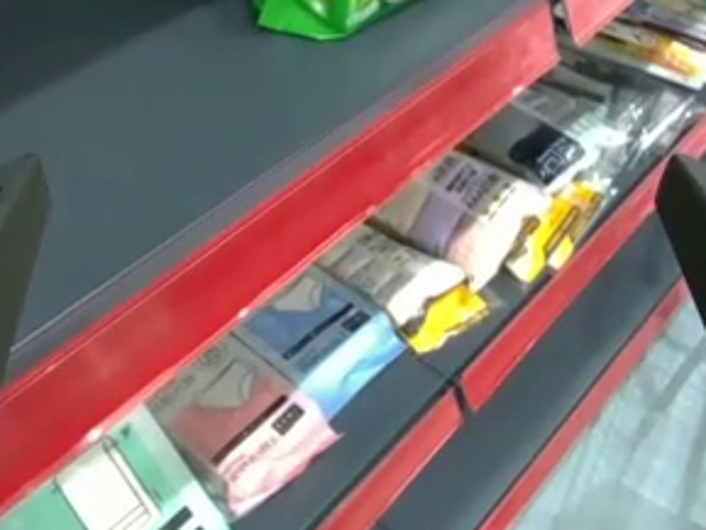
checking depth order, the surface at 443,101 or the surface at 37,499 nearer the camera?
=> surface at 443,101
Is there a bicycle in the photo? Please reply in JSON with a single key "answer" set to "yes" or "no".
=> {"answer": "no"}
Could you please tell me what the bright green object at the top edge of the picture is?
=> A green plastic package
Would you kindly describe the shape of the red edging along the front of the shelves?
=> The red edging is shaped like a long, straight strip.
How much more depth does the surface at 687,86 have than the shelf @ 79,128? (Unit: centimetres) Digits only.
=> 71.9
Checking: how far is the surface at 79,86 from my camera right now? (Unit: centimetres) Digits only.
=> 40.6
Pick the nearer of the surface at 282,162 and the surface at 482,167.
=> surface at 282,162
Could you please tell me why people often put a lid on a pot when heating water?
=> A lid traps heat and steam, so the water boils faster.
